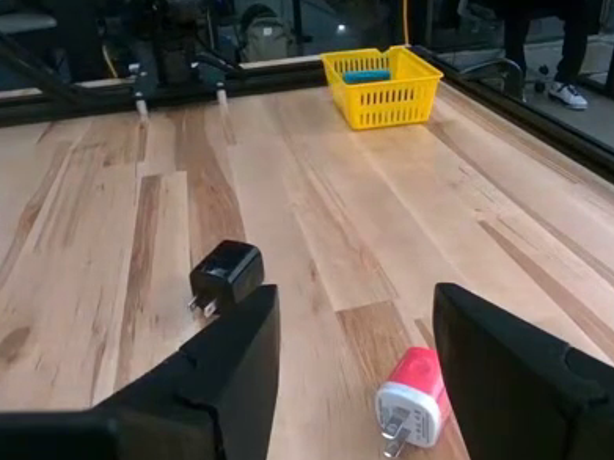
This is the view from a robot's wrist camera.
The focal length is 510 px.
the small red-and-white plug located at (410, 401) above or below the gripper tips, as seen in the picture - below
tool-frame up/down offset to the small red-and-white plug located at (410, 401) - 9.7 cm down
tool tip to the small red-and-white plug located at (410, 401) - 13.1 cm
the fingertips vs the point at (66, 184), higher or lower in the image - lower
